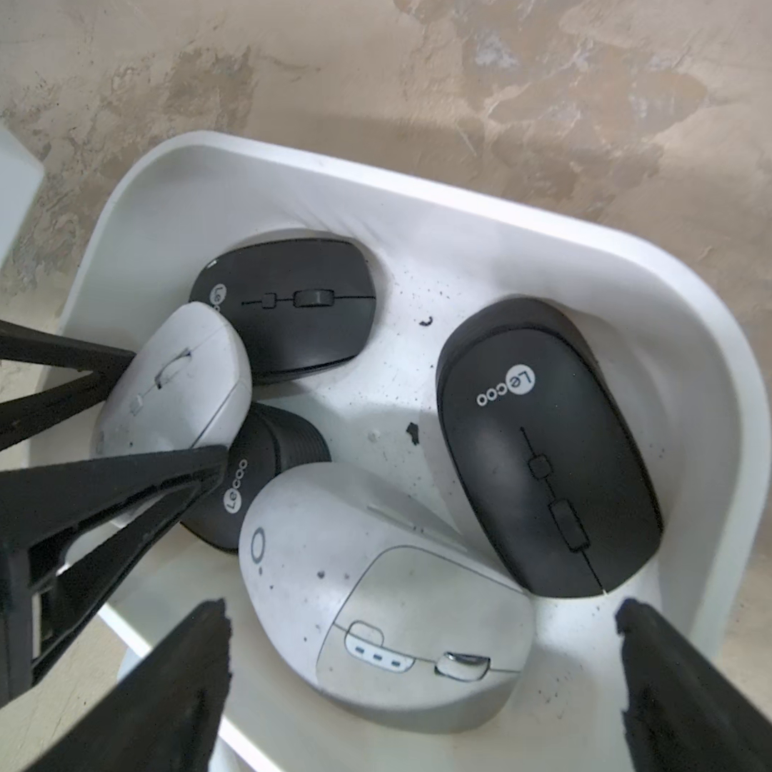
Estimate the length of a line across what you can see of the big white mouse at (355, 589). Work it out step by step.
Actual span ~ 10.3 cm
Endpoints: (244, 525), (515, 682)
Span in the image = sqrt((515 - 244)**2 + (682 - 525)**2) = 313 px
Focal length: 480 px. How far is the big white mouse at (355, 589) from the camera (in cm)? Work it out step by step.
Depth = focal length * actual span / span in the image = 480 * 10.3 / 313 = 15.8 cm
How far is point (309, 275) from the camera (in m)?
0.210
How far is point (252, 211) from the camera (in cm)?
23.3
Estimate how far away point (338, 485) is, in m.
0.167
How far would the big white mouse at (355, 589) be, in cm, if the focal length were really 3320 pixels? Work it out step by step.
Depth = focal length * actual span / span in the image = 3320 * 10.3 / 313 = 109.3 cm
